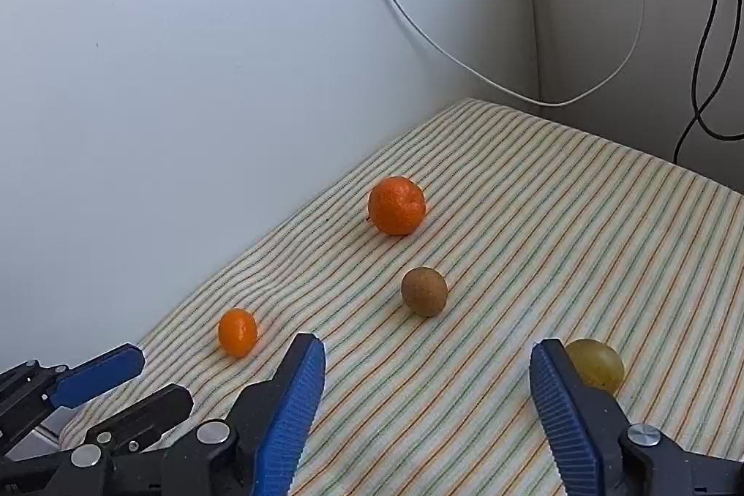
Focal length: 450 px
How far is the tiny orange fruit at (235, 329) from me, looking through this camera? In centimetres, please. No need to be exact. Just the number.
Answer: 24
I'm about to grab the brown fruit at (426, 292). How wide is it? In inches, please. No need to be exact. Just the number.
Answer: 1
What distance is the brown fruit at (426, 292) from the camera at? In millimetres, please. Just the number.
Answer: 238
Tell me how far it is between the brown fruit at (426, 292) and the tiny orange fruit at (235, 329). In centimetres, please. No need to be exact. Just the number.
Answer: 11
